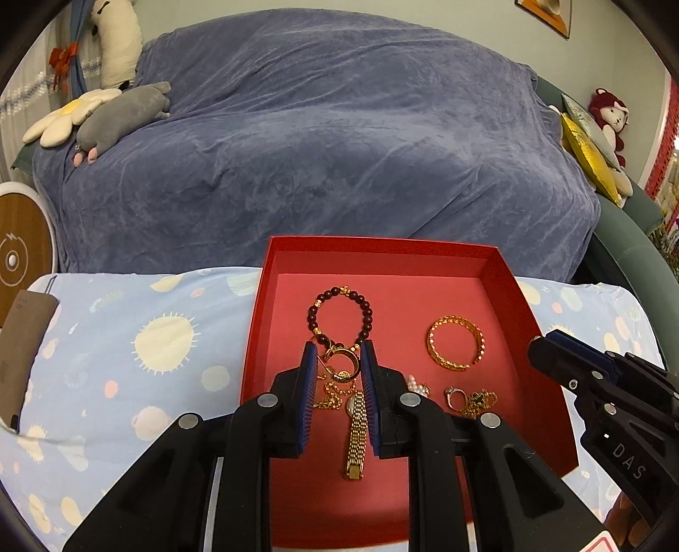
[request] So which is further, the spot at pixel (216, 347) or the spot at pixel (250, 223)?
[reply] spot at pixel (250, 223)
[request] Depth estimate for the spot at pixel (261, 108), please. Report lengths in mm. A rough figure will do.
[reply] 729
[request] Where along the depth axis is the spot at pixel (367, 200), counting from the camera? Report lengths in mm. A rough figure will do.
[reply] 627
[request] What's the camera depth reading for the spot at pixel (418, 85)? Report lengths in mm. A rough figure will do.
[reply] 753
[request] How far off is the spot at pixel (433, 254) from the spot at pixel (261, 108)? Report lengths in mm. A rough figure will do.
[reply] 835
